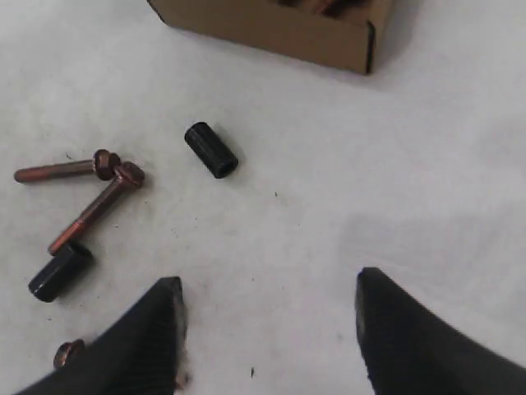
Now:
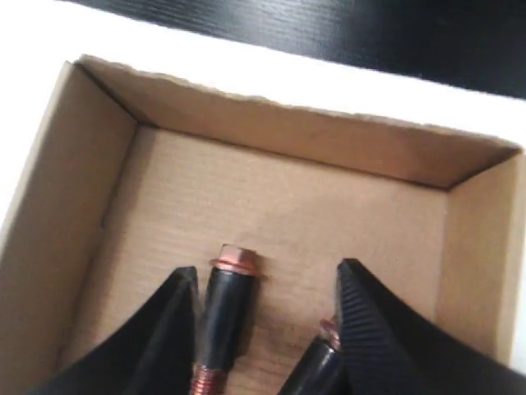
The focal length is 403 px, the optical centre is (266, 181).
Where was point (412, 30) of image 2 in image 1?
out of view
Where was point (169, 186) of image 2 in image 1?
out of view
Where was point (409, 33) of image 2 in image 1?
out of view
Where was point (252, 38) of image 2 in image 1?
out of view
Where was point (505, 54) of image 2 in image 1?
out of view
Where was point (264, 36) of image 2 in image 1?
out of view
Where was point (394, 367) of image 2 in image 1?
on the gripper
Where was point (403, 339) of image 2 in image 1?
on the gripper
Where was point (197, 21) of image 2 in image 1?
out of view
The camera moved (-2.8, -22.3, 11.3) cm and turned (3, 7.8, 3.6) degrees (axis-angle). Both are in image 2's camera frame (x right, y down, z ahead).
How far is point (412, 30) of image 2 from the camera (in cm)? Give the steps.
In image 1: out of view, so can't triangulate
Estimated depth ≈ 22.0 cm
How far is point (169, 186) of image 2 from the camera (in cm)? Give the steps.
In image 1: out of view, so can't triangulate
Estimated depth ≈ 20.1 cm
